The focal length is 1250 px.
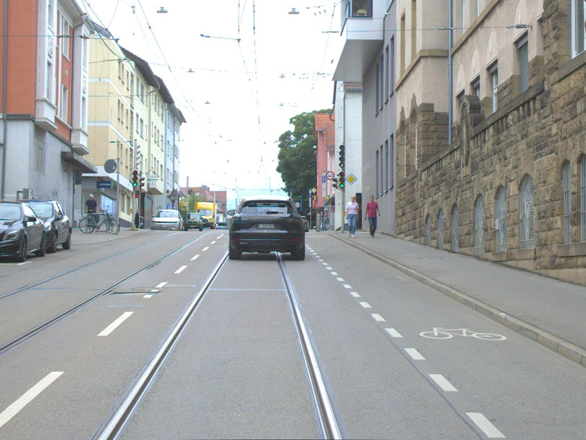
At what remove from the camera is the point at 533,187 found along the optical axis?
2638cm

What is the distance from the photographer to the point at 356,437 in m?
8.26

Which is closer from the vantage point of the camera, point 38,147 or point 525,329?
point 525,329

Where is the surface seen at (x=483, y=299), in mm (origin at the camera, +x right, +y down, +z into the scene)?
(2915, 1208, 19247)

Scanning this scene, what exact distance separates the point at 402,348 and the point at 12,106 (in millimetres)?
40223

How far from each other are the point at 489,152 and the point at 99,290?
13726mm

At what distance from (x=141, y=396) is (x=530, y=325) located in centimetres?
679

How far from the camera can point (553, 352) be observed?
43.9 ft

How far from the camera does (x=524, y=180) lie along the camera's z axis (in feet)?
89.1

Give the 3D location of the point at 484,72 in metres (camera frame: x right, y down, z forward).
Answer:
(5.88, -4.48, 38.60)

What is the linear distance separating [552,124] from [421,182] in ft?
70.0

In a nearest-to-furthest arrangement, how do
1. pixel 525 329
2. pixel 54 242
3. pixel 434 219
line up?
pixel 525 329, pixel 54 242, pixel 434 219

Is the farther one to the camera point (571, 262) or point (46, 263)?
point (46, 263)

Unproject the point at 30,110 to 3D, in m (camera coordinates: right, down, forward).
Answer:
(-10.72, -4.43, 51.10)

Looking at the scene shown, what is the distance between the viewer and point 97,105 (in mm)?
64847

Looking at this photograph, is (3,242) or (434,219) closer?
(3,242)

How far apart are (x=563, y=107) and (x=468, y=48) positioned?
1836cm

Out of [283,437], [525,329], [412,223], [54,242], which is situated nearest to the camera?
[283,437]

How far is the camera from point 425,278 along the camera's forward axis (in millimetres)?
25416

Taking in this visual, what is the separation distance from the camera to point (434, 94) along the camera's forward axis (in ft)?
140

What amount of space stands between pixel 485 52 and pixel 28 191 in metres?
21.2

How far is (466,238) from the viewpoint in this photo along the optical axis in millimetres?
35734

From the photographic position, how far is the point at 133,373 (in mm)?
11099
